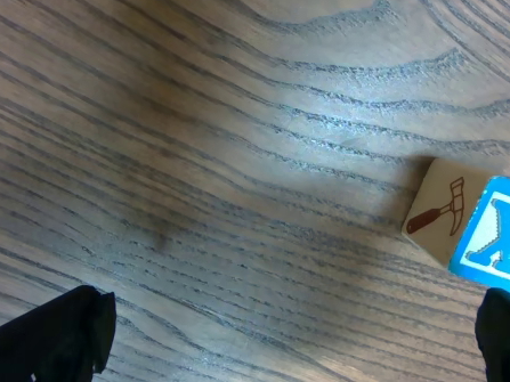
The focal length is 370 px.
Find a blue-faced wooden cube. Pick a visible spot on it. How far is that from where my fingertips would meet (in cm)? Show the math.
Where the fingertips would meet: pixel (278, 308), depth ≈ 9.5 cm
Blue-faced wooden cube: pixel (484, 221), depth ≈ 10.4 cm
Ahead = object depth - fingertip depth = 10.4 - 9.5 = 0.9 cm
Right of the fingertips ≈ 5.8 cm
Down from the fingertips ≈ -2.1 cm
Straight-line distance = √(ahead² + right² + down²) = √(0.9² + 5.8² + (-2.1)²) = 6.2 cm
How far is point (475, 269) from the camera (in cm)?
10.7
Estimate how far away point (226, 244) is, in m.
0.13
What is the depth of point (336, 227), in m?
0.13
